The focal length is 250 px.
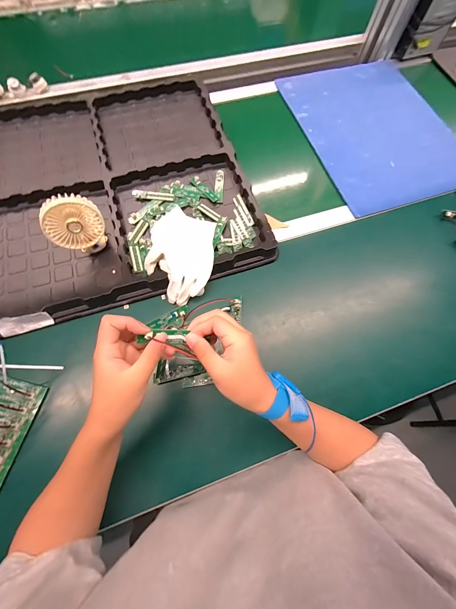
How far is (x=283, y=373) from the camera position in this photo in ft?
1.364

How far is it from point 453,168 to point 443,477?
119.7cm

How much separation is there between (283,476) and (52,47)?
6.151ft

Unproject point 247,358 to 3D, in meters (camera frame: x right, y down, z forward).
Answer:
(0.021, 0.056, 0.253)

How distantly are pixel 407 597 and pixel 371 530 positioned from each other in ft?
0.161

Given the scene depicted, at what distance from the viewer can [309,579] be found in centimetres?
19.1

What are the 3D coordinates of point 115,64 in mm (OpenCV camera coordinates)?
(-590, -1261, 1290)

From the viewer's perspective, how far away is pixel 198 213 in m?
0.505

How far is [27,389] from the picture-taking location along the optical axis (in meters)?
0.381

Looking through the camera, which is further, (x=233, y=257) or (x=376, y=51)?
(x=376, y=51)

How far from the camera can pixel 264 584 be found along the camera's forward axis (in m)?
0.202

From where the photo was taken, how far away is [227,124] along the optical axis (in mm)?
958

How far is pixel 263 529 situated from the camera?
0.243 meters

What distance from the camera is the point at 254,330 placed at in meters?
0.442

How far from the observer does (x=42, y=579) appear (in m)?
0.229

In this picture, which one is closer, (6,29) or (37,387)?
(37,387)

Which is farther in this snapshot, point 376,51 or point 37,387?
point 376,51

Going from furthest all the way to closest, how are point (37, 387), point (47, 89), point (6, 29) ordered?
point (6, 29) → point (47, 89) → point (37, 387)

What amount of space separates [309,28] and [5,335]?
60.33 inches

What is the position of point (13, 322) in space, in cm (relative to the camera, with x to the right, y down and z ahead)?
(-34.2, 2.9, 39.1)

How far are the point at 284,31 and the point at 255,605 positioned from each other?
2.077 meters

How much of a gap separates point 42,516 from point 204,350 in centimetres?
24.5

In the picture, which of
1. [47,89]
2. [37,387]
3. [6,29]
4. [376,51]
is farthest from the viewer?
[6,29]
